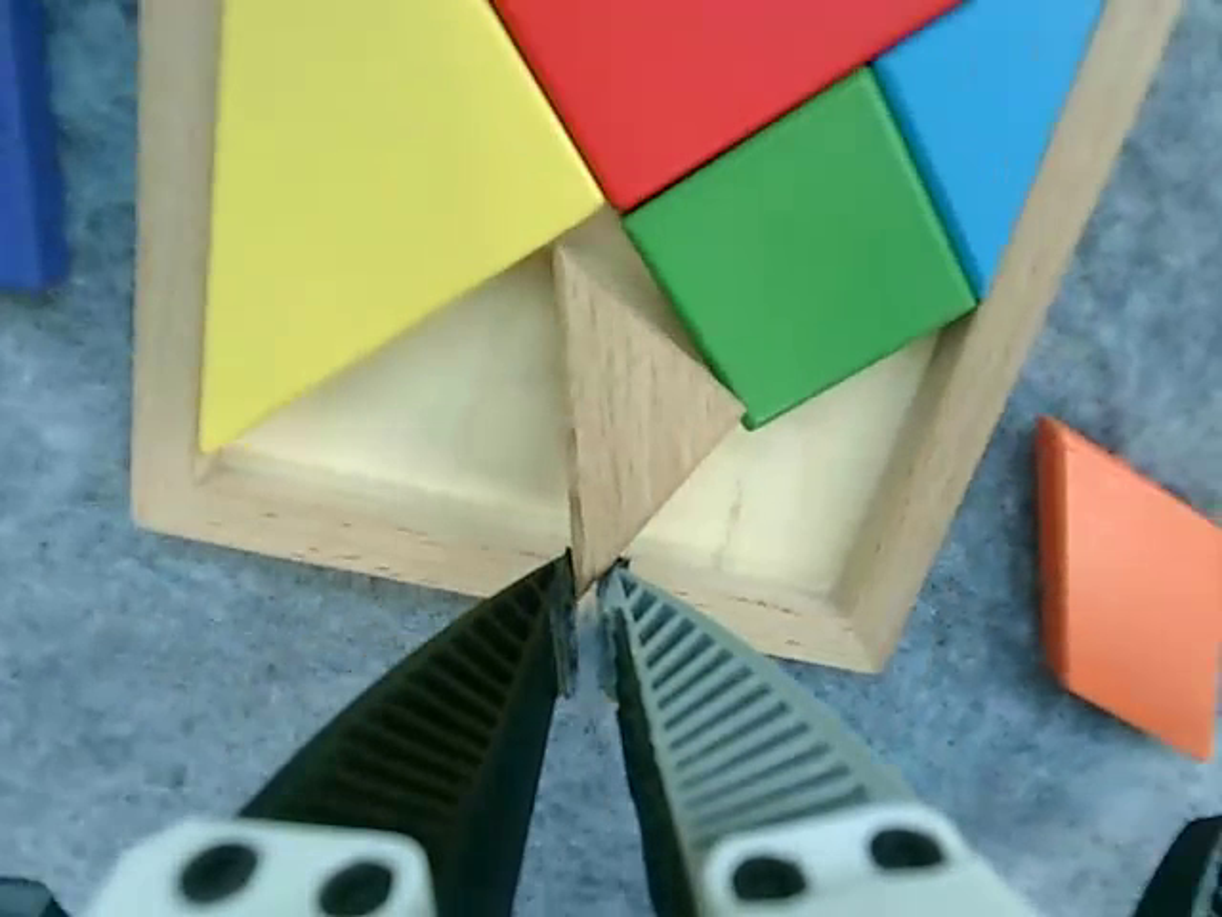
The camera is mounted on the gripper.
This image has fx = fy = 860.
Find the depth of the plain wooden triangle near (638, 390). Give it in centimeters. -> Maybe 12 centimeters.
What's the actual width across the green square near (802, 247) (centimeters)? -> It measures about 4 centimeters.
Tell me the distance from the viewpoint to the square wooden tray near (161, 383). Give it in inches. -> Approximately 5 inches.
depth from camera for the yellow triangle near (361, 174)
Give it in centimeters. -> 11 centimeters.
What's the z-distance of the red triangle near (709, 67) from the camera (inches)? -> The depth is 4 inches.
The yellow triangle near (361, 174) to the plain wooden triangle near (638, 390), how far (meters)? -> Around 0.05 meters, point to point.
